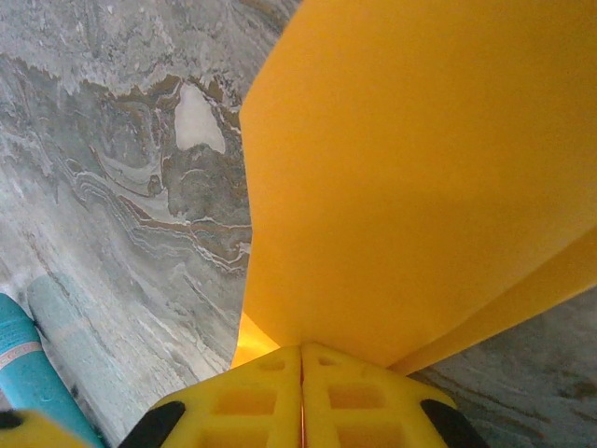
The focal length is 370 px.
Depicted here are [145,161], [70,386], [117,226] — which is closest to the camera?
[145,161]

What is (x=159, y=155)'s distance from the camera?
4.42 inches

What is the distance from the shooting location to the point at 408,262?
0.220 ft

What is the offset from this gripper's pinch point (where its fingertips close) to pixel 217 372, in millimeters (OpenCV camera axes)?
(-30, 17, 36)

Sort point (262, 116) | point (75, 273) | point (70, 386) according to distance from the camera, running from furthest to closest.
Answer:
point (70, 386) > point (75, 273) > point (262, 116)

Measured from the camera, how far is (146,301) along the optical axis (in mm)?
151

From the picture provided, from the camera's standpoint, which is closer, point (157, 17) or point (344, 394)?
point (344, 394)

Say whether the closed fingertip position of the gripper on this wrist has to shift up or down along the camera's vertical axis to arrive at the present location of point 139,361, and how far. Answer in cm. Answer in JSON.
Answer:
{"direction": "down", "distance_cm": 3.2}

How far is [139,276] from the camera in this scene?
14.8cm

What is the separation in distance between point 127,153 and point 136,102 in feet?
0.069

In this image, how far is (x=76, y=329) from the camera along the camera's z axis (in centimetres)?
23.6

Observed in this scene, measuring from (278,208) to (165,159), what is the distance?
0.155 ft

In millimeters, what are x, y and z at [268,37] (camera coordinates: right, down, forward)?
(-6, -38, 74)

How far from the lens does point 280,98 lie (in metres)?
0.077

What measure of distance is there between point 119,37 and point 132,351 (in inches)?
5.57

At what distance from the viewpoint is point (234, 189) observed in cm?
9.5

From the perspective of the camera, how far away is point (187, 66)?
3.65 inches

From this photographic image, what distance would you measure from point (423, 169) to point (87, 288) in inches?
7.83

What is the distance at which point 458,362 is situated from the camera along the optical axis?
68 millimetres

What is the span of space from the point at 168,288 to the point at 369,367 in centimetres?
8.6

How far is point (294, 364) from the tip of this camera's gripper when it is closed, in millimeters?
16

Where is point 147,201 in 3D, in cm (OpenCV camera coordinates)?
(-5.2, -0.8, 12.5)

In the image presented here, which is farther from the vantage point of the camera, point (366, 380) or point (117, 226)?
point (117, 226)

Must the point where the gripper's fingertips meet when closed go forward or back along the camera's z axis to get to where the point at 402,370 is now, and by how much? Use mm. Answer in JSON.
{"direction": "back", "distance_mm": 19}

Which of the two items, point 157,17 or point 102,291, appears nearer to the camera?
point 157,17

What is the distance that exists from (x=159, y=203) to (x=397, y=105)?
8.8 centimetres

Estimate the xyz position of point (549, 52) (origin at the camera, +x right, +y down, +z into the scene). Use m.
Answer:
(0.032, -0.022, 0.046)
